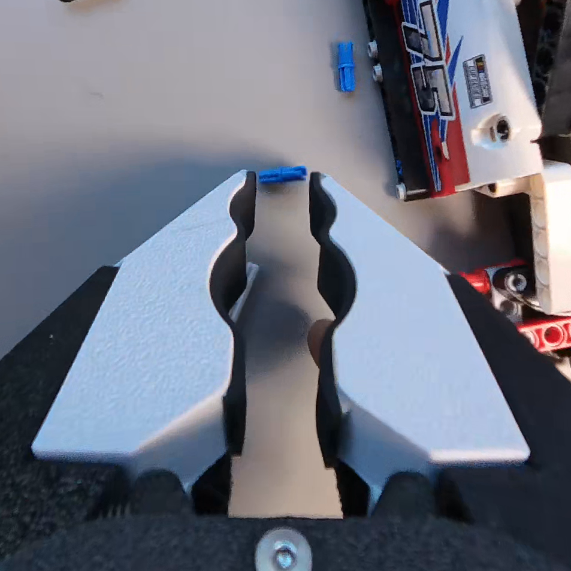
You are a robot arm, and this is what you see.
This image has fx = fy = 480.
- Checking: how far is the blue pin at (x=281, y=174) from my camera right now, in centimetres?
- 15.4 centimetres
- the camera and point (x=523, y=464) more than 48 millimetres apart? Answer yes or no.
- yes
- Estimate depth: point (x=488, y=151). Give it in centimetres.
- 11.6 centimetres
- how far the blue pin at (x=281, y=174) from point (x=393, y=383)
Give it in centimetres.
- 9.6 centimetres
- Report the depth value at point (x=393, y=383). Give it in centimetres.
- 7.5 centimetres
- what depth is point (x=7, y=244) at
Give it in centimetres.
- 16.1 centimetres
